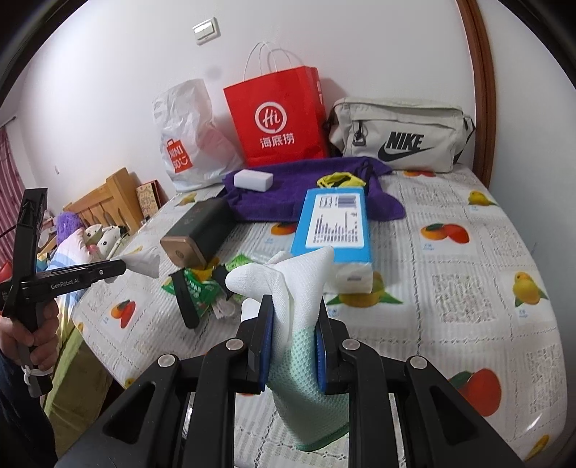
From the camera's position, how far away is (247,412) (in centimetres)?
15.8

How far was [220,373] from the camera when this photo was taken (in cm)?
5.8

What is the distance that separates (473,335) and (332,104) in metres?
0.630

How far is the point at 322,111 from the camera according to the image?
52.9 centimetres

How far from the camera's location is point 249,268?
128 millimetres

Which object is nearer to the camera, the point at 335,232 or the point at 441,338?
the point at 441,338

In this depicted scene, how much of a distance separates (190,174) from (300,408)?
0.643 metres

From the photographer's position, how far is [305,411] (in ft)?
0.243

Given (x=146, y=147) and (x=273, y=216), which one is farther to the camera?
(x=146, y=147)

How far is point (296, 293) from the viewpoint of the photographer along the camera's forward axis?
106 millimetres

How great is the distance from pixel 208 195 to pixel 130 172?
0.701m

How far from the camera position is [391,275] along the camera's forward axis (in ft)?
0.832

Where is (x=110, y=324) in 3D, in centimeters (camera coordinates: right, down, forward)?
(-31.0, 15.3, 27.2)

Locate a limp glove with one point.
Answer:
[291,288]

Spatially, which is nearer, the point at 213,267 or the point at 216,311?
the point at 216,311

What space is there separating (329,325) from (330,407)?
0.038 meters

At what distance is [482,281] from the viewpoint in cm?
20.0

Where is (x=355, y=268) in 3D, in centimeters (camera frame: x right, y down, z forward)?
(6.9, 3.5, 21.8)
